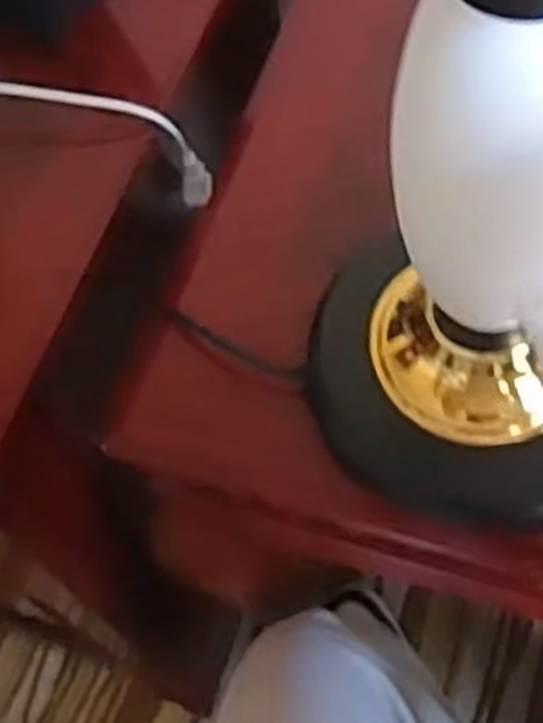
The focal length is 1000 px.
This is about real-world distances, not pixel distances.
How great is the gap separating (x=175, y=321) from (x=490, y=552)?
8.34 inches

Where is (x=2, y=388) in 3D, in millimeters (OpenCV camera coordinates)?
(-151, 13, 576)

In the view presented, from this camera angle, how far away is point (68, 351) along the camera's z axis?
61.5cm

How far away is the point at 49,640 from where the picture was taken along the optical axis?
49.29 inches

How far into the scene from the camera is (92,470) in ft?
2.310

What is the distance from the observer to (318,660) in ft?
2.331

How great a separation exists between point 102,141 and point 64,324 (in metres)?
0.147

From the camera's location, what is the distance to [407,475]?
0.534 m

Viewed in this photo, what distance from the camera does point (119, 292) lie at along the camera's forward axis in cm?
64.1

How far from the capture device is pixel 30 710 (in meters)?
1.221

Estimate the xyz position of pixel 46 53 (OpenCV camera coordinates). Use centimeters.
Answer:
(-15.5, -21.2, 67.3)

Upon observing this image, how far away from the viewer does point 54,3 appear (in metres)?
0.658

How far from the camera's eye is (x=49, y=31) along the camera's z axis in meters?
0.666

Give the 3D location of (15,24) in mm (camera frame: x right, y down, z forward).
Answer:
(-178, -234, 674)

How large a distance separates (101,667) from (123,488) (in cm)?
54.4
